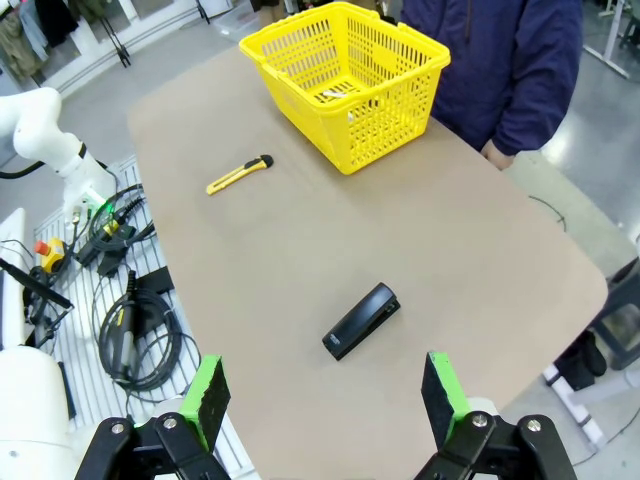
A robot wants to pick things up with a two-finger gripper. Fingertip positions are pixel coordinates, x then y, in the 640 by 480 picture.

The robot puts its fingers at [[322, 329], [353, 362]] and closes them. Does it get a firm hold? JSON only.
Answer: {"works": false, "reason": "off_balance"}

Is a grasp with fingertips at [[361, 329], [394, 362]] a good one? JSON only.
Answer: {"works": false, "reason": "finger_hits_object"}

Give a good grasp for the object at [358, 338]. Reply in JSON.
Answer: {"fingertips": [[355, 296], [370, 349]]}

